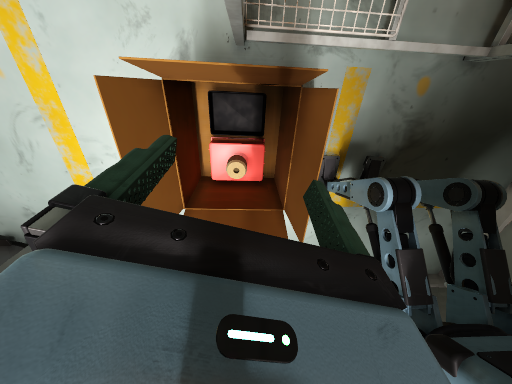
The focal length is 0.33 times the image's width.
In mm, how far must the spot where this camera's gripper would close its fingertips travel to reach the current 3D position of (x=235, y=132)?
700

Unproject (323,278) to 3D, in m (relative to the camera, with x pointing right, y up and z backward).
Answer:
(0.023, -0.029, -0.062)

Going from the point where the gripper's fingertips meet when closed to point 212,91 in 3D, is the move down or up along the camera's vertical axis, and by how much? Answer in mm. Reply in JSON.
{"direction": "up", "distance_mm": 354}

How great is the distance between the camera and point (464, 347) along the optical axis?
0.316 m

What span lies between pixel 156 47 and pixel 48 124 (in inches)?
22.54

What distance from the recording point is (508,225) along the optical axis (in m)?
1.033

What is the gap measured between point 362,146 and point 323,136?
61.2cm

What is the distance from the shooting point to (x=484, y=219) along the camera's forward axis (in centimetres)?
47.7

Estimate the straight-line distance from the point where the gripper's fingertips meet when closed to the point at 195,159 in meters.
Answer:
0.712

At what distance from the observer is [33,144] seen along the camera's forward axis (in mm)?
814

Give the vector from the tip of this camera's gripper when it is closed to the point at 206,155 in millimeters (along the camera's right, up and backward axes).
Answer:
(-223, 152, -715)

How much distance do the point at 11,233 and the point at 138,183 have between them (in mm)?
1642

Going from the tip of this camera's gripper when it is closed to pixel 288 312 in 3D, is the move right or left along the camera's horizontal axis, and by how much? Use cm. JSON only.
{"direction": "right", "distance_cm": 1.6}

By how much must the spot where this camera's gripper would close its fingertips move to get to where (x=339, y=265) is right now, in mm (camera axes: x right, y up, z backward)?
(39, -45, 82)

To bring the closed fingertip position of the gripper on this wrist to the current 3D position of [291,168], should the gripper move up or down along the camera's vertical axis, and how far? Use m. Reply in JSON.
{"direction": "up", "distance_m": 0.058}

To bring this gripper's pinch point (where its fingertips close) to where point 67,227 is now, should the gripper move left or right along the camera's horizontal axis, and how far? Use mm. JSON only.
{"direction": "left", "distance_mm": 41}

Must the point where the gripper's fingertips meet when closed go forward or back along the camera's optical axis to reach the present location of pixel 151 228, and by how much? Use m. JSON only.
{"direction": "back", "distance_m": 0.096}

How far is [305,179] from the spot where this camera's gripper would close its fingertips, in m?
0.370

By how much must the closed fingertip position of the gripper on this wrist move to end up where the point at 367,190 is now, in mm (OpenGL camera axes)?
(332, -13, -389)

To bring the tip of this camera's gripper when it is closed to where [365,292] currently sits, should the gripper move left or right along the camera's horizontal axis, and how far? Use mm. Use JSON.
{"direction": "right", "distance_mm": 45}
